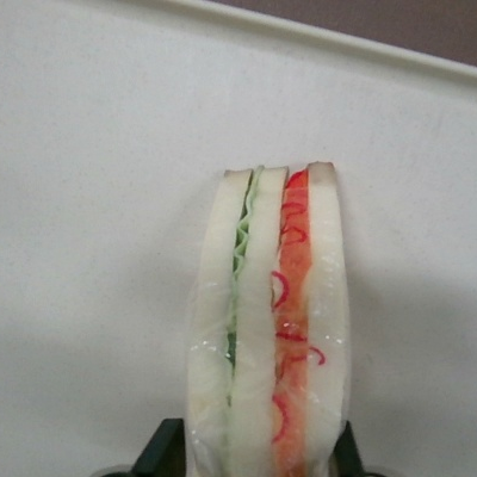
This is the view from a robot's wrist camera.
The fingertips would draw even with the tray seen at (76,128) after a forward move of 51 mm.
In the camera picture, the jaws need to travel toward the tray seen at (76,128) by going up.
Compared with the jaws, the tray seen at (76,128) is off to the left.
